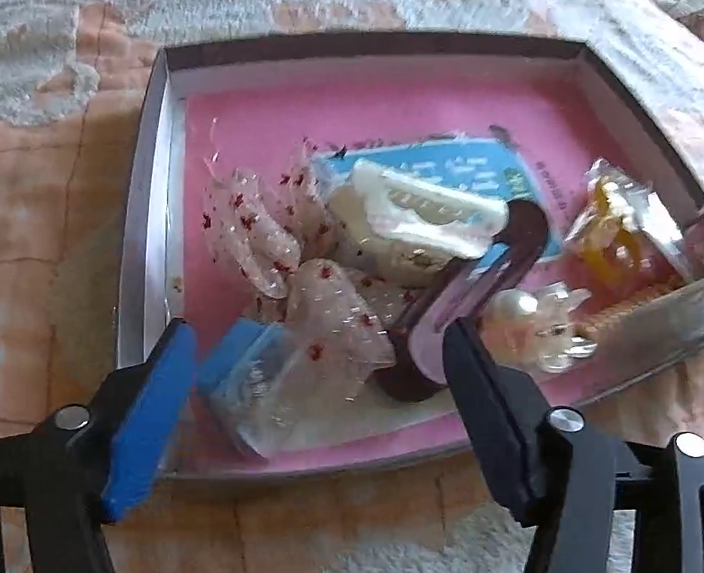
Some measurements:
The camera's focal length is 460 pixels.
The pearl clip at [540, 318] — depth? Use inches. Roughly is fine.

7

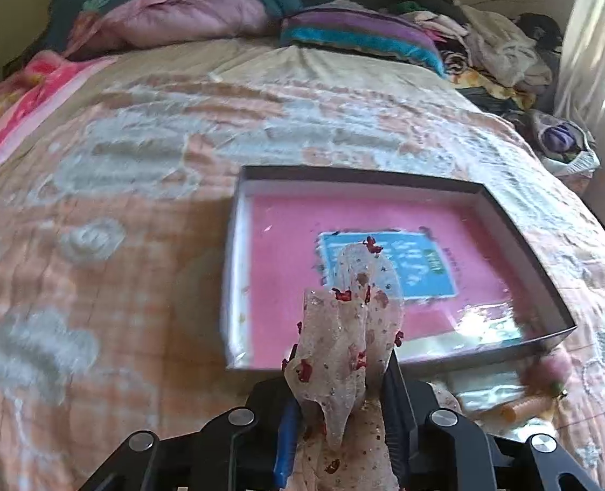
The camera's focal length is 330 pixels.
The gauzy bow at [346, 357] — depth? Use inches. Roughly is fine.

3

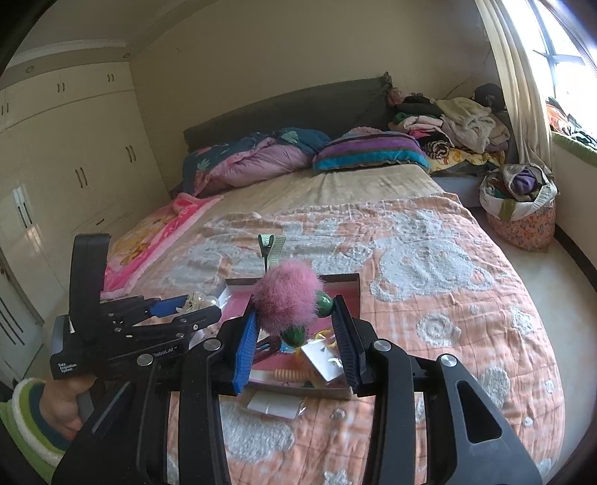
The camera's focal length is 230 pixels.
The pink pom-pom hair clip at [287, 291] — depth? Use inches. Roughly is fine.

4

